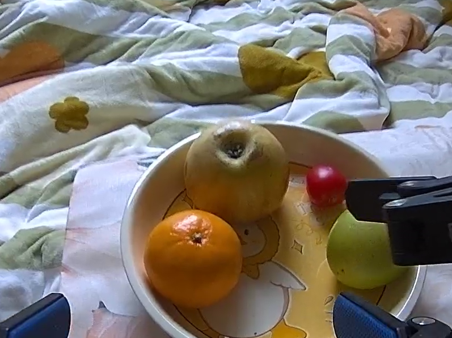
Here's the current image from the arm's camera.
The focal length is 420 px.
The horizontal direction the small red fruit near (325, 184) must move in the image to reach the big orange near (193, 253) is left.
Measured against the green apple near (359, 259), the big orange near (193, 253) falls to the left in the image.
The green apple is the target; the vertical direction the small red fruit near (325, 184) needs to travel in the image is down.
the on-screen vertical direction for getting the small red fruit near (325, 184) to the big orange near (193, 253) is down
